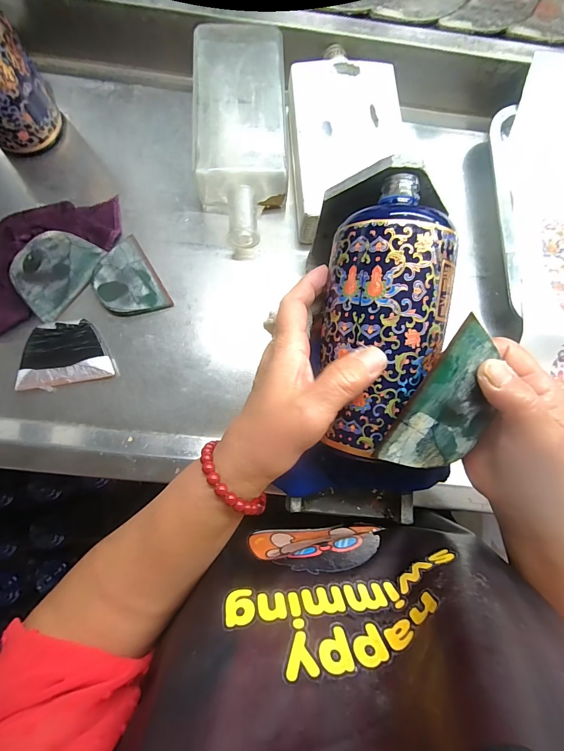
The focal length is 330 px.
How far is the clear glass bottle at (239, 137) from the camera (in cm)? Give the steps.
Endpoints: (239, 24), (239, 252)
Actual size ≈ 23.3 cm
Size in the image = 252 − 24 = 228 px
Distance from the camera = focal length × actual size ÷ size in the image = 330 × 23.3 ÷ 228 = 33.7 cm
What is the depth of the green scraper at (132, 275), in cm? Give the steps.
Endpoints: (124, 237), (166, 309)
Actual size ≈ 8.2 cm
Size in the image = √((166 − 124)² + (309 − 237)²) = 83 px
Distance from the camera = focal length × actual size ÷ size in the image = 330 × 8.2 ÷ 83 = 32.6 cm
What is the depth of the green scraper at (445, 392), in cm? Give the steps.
Endpoints: (478, 319), (379, 460)
Actual size ≈ 10.5 cm
Size in the image = √((478 − 379)² + (460 − 319)²) = 172 px
Distance from the camera = focal length × actual size ÷ size in the image = 330 × 10.5 ÷ 172 = 20.1 cm
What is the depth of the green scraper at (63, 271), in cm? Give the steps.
Endpoints: (96, 245), (34, 314)
Actual size ≈ 8.8 cm
Size in the image = √((96 − 34)² + (314 − 245)²) = 93 px
Distance from the camera = focal length × actual size ÷ size in the image = 330 × 8.8 ÷ 93 = 31.2 cm
